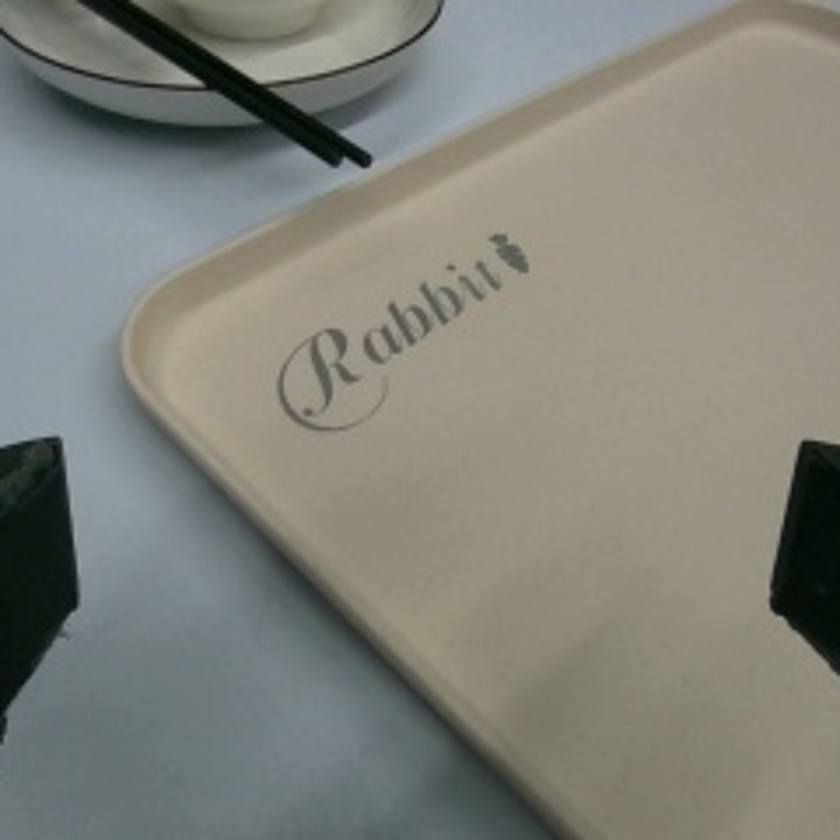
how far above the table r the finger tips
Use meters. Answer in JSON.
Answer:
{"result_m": 0.067}
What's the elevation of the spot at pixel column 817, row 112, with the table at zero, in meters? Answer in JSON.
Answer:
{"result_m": 0.000}
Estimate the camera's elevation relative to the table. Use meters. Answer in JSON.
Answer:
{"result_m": 0.159}
